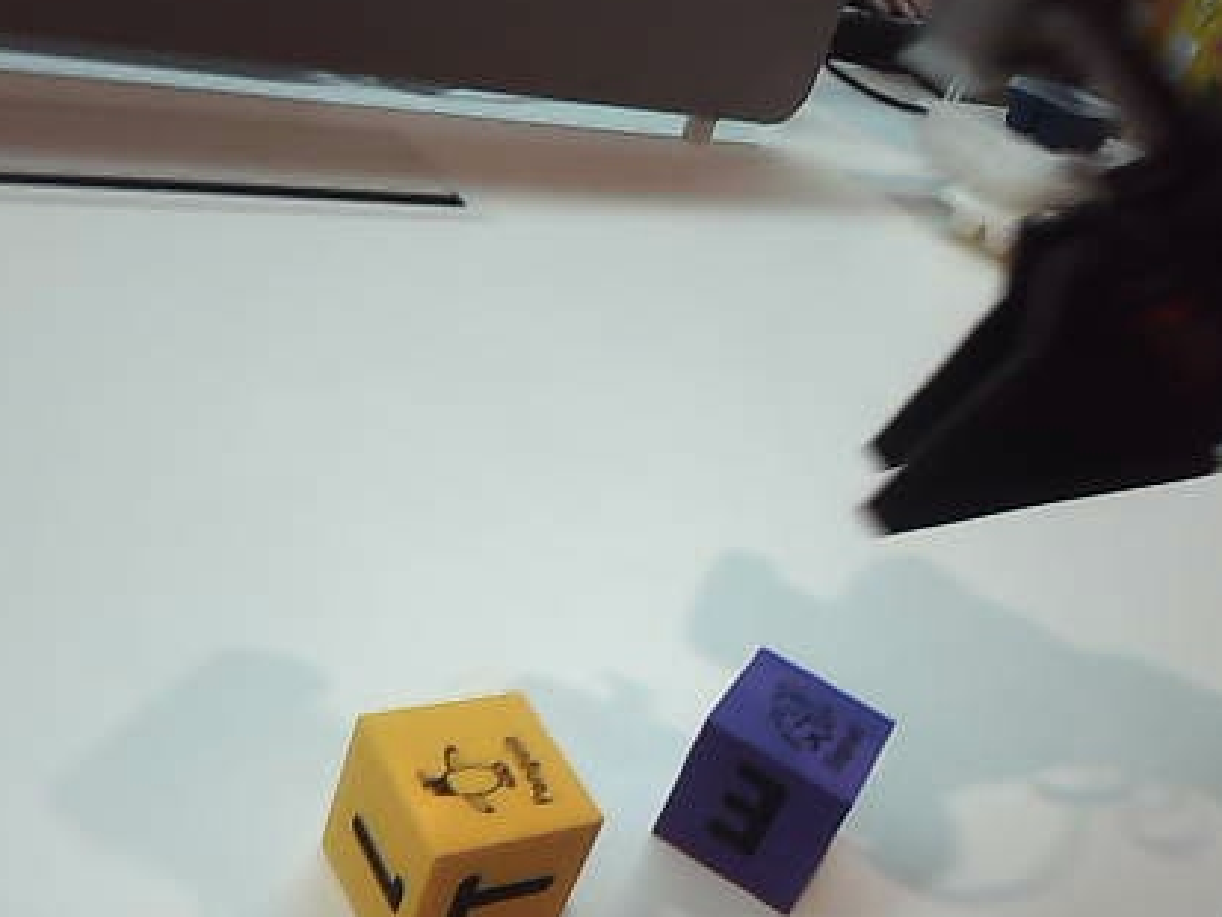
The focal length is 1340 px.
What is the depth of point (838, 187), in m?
1.120
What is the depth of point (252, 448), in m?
0.529
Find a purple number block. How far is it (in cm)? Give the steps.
Position in the image: (782, 758)
Edge pixels: (718, 870), (825, 682)
Size in the image = √((825 - 718)² + (870 - 682)²) = 216 px
Real size ≈ 6.9 cm
Distance = focal length × real size / size in the image = 1340 × 6.9 / 216 = 42.8 cm
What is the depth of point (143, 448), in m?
0.504
